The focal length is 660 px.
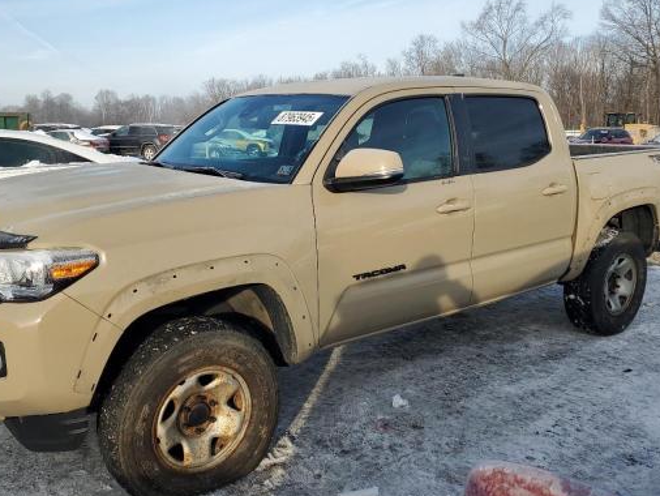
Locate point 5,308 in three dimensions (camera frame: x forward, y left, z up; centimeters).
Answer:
(248, 125, -23)

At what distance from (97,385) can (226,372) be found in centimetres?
57

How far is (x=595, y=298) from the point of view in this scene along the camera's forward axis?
5.11m

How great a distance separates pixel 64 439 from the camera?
2684mm

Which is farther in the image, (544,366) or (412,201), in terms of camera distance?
(544,366)

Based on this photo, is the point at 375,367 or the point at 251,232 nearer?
the point at 251,232

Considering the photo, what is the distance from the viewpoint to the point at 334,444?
3.53 m

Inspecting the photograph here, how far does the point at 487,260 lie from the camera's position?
4.21m

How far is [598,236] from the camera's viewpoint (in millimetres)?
5053

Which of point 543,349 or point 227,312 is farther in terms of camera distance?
point 543,349

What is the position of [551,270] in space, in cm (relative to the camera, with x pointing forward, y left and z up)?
(471, -155, -16)

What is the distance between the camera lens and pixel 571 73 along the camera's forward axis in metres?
76.3

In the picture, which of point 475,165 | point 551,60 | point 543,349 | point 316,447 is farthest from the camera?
point 551,60

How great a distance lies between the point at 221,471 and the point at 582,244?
3156 millimetres

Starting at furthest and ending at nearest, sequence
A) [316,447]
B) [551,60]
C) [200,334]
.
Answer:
1. [551,60]
2. [316,447]
3. [200,334]

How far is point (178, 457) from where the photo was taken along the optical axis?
9.65 ft

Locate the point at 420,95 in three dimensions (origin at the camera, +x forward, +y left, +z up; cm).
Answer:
(398, -54, 91)

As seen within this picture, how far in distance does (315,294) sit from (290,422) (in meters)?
0.92

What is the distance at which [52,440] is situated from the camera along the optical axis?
2678 mm

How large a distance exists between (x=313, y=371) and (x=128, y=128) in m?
30.9

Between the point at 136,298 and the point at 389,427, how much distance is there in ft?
5.77

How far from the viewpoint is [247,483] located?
3.14 meters

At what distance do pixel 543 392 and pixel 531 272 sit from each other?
812 millimetres
